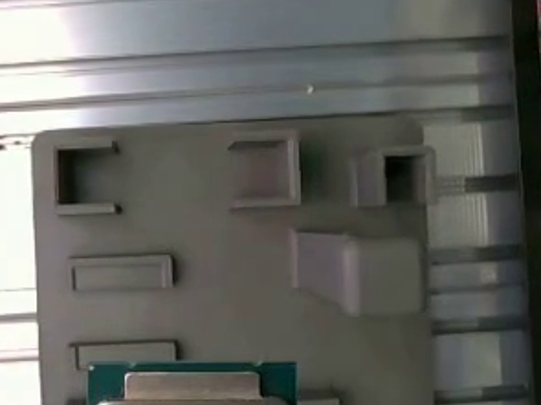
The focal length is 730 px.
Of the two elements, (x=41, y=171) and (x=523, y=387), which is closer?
(x=41, y=171)

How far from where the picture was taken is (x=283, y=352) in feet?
1.335

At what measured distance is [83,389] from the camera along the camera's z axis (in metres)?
0.386

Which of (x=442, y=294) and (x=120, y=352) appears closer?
(x=120, y=352)

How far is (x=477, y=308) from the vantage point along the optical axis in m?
0.429

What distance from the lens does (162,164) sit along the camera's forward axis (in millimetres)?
397

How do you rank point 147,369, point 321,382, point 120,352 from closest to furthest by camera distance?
point 147,369 → point 120,352 → point 321,382

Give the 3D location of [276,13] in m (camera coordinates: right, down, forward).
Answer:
(0.002, -0.106, 0.414)

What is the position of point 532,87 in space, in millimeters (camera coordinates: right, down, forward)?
(138, -62, 416)

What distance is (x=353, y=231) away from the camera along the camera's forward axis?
1.360 ft

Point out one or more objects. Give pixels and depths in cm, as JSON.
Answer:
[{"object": "grey fixture plate", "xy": [211, 248], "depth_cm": 39.9}]

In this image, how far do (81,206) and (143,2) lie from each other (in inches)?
4.99

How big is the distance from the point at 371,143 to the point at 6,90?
20.5cm

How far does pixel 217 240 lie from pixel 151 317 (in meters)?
0.056

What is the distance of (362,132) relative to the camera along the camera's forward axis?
416 millimetres

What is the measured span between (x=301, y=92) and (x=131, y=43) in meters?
0.099

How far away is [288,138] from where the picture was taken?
36.9 centimetres

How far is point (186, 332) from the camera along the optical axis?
1.302 ft
